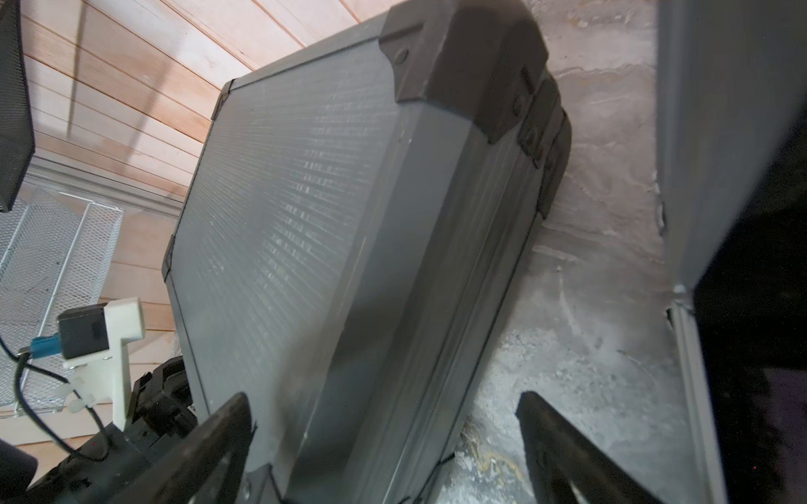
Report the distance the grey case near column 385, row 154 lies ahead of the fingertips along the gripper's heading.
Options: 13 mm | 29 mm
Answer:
29 mm
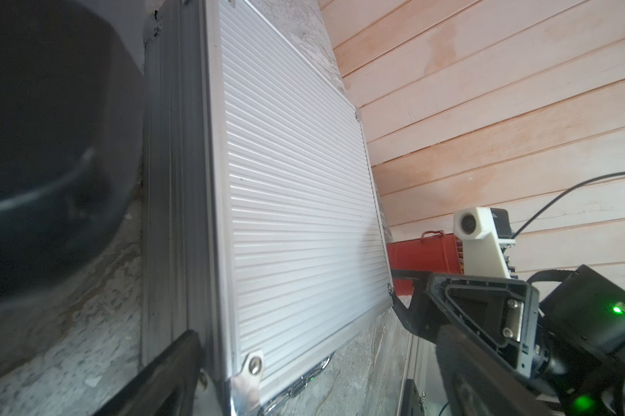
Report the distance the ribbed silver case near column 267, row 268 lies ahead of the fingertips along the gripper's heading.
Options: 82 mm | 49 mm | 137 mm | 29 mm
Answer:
29 mm
